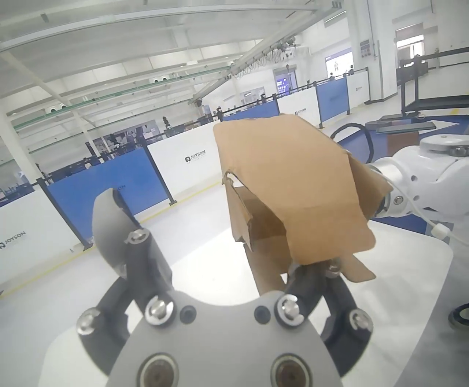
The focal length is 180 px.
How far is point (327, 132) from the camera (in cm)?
398.9
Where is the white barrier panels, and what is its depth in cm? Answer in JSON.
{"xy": [175, 177], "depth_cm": 323.2}
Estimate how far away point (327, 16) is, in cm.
450.6
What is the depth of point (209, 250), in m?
0.652
